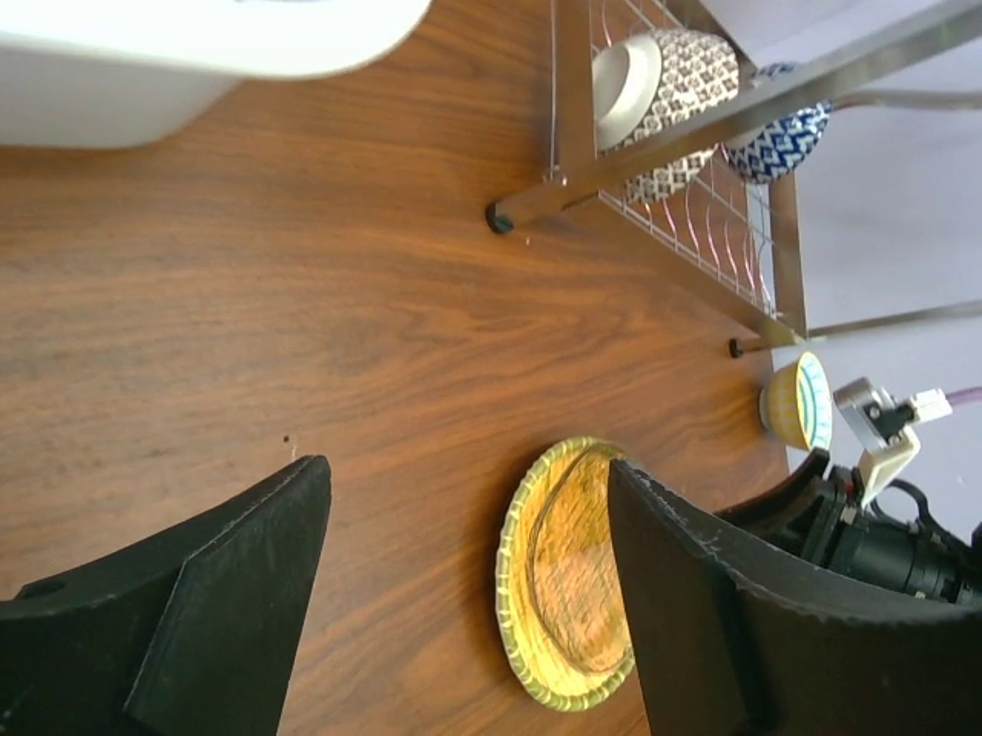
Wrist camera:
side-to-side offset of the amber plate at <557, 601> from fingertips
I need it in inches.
Looks like 1.8 inches right.
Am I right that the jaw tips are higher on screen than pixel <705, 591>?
Yes.
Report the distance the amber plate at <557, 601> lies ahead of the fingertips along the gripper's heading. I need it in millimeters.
About 70 millimeters.
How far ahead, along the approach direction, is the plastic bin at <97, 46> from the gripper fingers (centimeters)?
Looks like 4.4 centimeters.
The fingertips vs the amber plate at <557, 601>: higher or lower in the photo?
In the photo, the fingertips appear higher than the amber plate at <557, 601>.
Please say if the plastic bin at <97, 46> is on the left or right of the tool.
left
